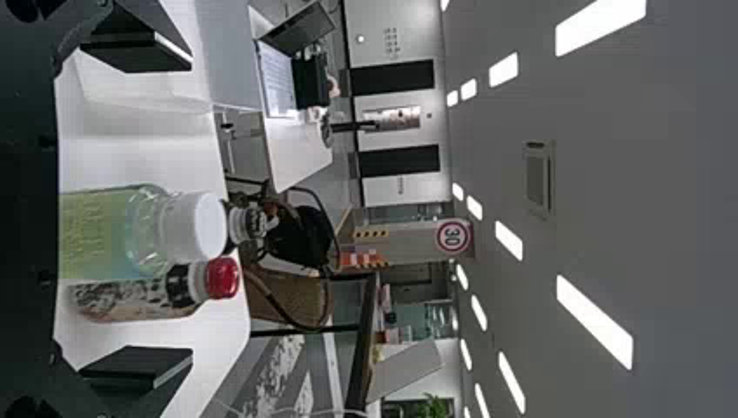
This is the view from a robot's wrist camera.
[request] Point [695, 147] is how far from point [585, 154], in metres? Roughly is fine. Number only.
[reply] 1.1
[request] Which one is closer to the lens, point [585, 154] or point [183, 21], in this image?
[reply] point [183, 21]
[request] Between point [695, 147] and point [455, 235], which is at greater depth?
[reply] point [455, 235]
[request] How far would I have to move to get from point [455, 235] to point [183, 21] in a straight line, in metres? Roughly is fine. Number only.
[reply] 6.4
[request] How far from the camera would you say point [552, 56] is, in metres? Roughly is fine. Number only.
[reply] 3.5
[request] camera to point [709, 166] distance pls
Use metres. Roughly is fine. Number only.
[reply] 1.8
[request] Estimate how far from the lens point [279, 241] is. Use metres. Roughly is fine. Number only.
[reply] 1.8
[request] I'm wondering how far point [552, 56] is from point [709, 166]. Use metres. Roughly is fine. Number only.
[reply] 2.0
